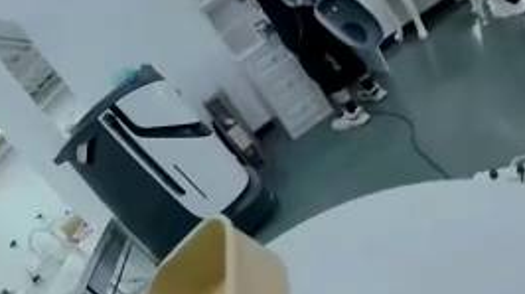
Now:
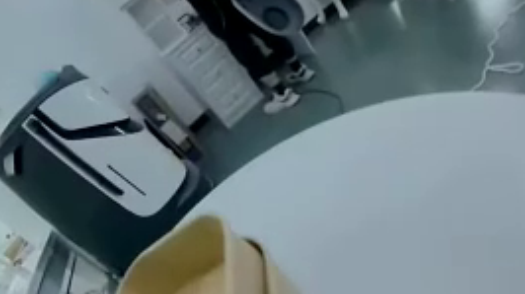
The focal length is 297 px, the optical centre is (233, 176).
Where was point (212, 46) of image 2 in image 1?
[285, 57]
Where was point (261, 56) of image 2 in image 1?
[333, 72]
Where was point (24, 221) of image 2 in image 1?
[87, 206]
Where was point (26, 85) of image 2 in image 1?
[104, 79]
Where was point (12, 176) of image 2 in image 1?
[83, 164]
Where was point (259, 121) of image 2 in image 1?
[325, 136]
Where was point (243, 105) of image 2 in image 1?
[311, 118]
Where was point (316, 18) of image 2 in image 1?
[394, 35]
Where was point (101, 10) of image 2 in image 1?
[180, 10]
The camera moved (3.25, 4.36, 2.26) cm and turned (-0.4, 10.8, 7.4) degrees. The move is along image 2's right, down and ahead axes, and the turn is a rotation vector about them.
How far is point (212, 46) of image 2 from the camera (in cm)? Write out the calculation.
In image 1: (285, 57)
Lens distortion: too large to triangulate
Depth by eye ~ 206.9 cm
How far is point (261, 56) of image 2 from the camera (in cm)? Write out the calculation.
In image 1: (333, 72)
Lens distortion: too large to triangulate
Depth by eye ~ 194.0 cm
